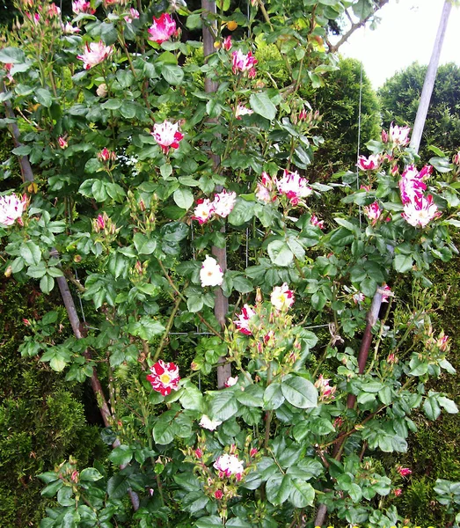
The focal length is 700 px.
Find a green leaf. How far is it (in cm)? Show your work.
Pixel: (146, 328)
Endpoints: (127, 328), (164, 328)
Size in the image = 164 - 127 = 37 px
True size: about 7.6 cm
Distance = focal length * true size / size in the image = 700 * 7.6 / 37 = 143.8 cm
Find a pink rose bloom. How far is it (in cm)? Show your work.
Pixel: (420, 211)
Endpoints: (402, 216), (436, 206)
Size in the image = sqrt((436 - 402)^2 + (216 - 206)^2) = 35 px
True size: about 7.0 cm
Distance = focal length * true size / size in the image = 700 * 7.0 / 35 = 140.0 cm
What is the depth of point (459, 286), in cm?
202.6
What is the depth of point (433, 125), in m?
2.106
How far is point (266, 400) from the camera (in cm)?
121.8
